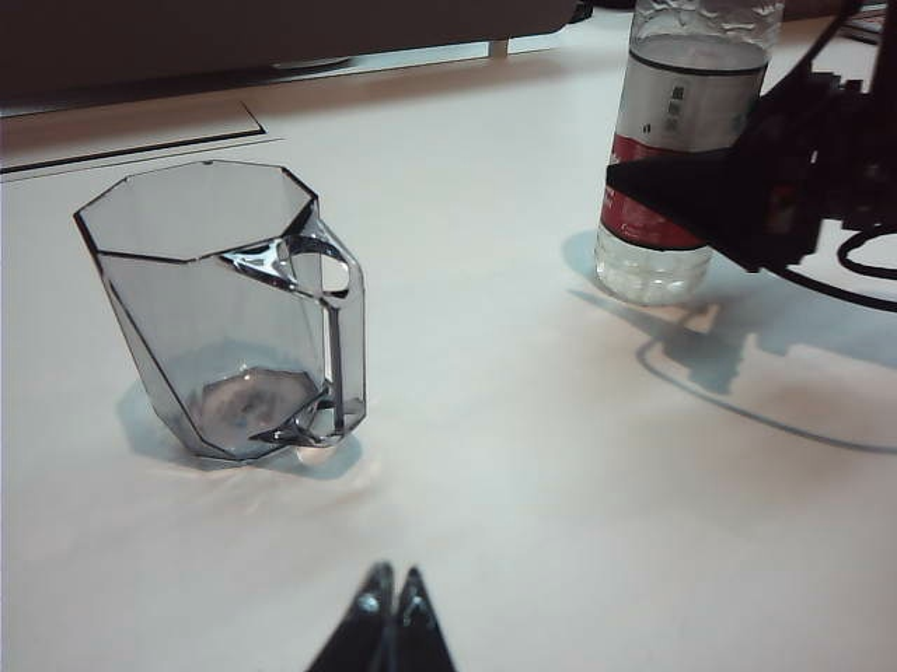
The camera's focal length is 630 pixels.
A gripper closing on the mug seen at 224,308 needs an opening of about 93 millimetres.
The distance from the camera to the mug seen at 224,308 is 222 millimetres.
